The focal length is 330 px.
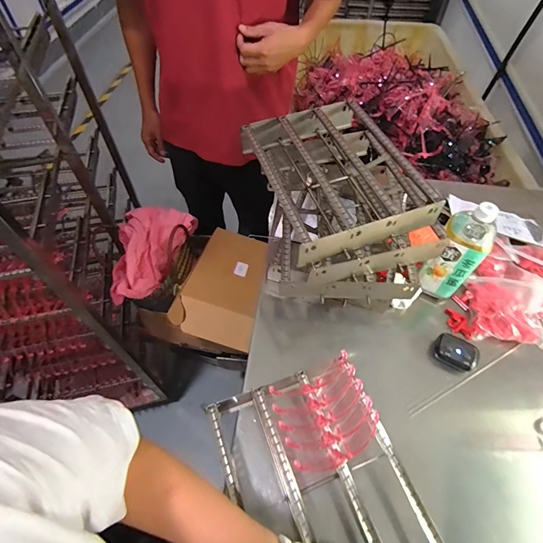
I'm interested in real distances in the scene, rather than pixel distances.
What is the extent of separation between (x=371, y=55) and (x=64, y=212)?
1.120 meters

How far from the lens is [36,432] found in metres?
0.262

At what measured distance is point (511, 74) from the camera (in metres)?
1.668

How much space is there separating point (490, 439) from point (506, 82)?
186.4 cm

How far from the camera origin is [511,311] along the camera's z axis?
25.19 inches

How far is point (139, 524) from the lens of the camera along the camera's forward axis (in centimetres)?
35.6

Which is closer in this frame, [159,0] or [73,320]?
[159,0]

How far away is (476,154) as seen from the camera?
117.5cm

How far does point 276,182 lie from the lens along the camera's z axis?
1.821 ft

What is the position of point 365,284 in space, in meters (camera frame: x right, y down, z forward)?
(0.166, 0.023, 0.585)

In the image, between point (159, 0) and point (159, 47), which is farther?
point (159, 47)

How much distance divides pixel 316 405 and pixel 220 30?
2.454 ft

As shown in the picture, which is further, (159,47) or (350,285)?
(159,47)

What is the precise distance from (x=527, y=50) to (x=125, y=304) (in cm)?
211.8

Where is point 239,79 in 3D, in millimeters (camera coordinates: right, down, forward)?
(-70, -427, 739)

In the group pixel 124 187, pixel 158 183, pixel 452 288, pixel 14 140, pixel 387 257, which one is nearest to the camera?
pixel 387 257

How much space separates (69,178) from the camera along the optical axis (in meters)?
1.005

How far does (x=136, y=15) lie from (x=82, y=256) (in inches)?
23.05

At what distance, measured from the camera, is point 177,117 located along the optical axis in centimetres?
88.1

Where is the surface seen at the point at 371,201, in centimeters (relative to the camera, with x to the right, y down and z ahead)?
(18.4, -12.8, 60.9)

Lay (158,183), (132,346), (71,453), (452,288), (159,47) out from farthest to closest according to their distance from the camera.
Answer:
1. (158,183)
2. (132,346)
3. (159,47)
4. (452,288)
5. (71,453)

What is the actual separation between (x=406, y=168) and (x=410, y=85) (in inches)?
21.51

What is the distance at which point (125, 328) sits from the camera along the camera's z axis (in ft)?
3.497
